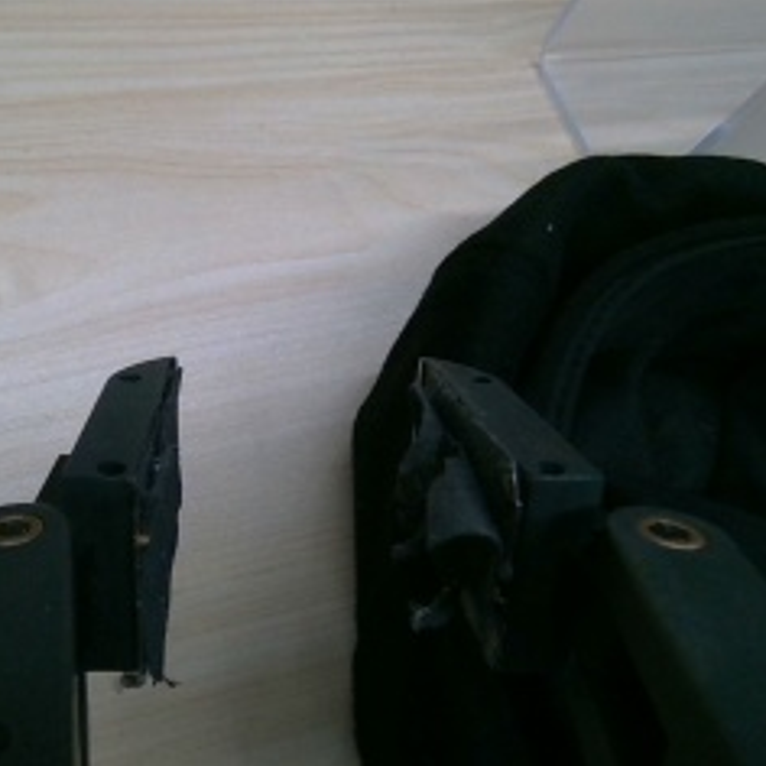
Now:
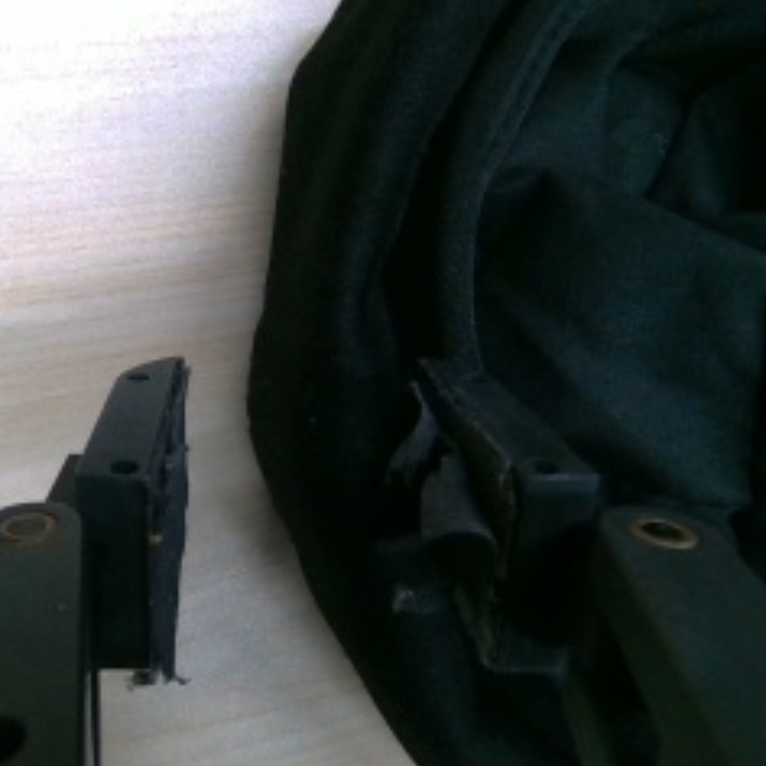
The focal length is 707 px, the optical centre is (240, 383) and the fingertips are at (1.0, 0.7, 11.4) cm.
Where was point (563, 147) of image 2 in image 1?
[613, 452]
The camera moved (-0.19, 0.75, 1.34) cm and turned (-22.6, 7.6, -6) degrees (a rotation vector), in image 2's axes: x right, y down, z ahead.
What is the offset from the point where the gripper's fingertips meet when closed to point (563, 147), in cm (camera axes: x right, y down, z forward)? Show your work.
Match in image 1: (613, 452)
Lens distortion: small
Without the rotation = (613, 452) rotated by (22.6, -7.6, 6) degrees = (514, 205)
Shift in y = 205 - 147 = 58 px
Pixels from centre = 205 - 383 = -178 px
Depth = (focal length * move down - pixels from centre * move ahead) / shift = (707 * 0.75 - (-178) * 1.34) / 58 = (530.25 - (-238.52)) / 58 = 768.77 / 58 = 13.3 cm
Right of the camera = (x - centre x) * depth / focal length = (563 - 240) * 13.3 / 707 = 6.1 cm
Down from the camera = (y - centre y) * depth / focal length = (147 - 383) * 13.3 / 707 = -4.4 cm
Offset = (right, down, depth) - fingertips = (6.1, -4.4, 13.3) - (1.0, 0.7, 11.4) = (5.1, -5.1, 1.9) cm
Would the fingertips close on that exact spot? no
